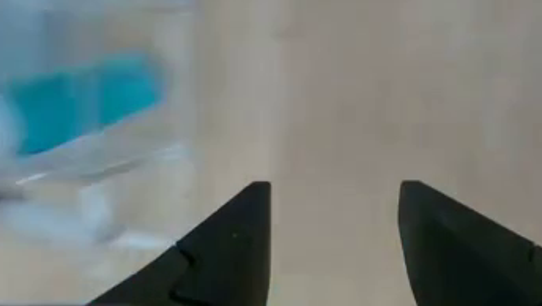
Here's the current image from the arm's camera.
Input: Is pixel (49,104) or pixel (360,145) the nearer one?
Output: Looking at pixel (49,104) and pixel (360,145), the camera sits closer to pixel (49,104).
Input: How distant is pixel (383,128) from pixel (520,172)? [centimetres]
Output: Pixel (520,172) and pixel (383,128) sit about 6 centimeters from each other.
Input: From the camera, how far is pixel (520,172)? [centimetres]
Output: The depth at pixel (520,172) is 20 centimeters.
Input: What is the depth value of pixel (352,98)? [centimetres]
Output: The range from the camera to pixel (352,98) is 21 centimeters.
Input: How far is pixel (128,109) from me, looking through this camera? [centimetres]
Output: The distance between the camera and pixel (128,109) comes out to 22 centimeters.
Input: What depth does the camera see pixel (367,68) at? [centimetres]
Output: Pixel (367,68) is at a depth of 21 centimeters.
